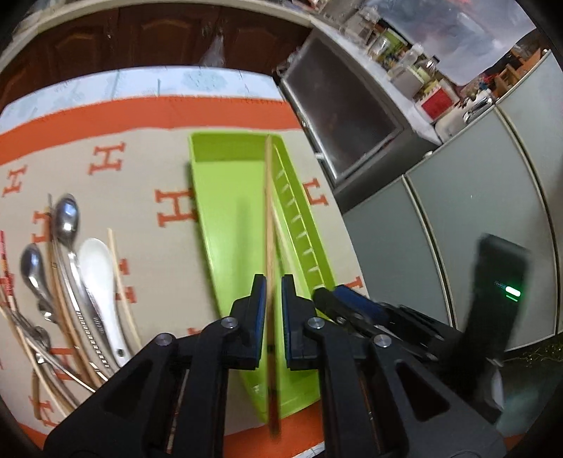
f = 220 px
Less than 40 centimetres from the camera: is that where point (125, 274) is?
yes

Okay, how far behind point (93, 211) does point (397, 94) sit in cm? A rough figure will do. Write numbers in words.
thirty-two centimetres

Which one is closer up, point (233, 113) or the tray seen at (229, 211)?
the tray seen at (229, 211)

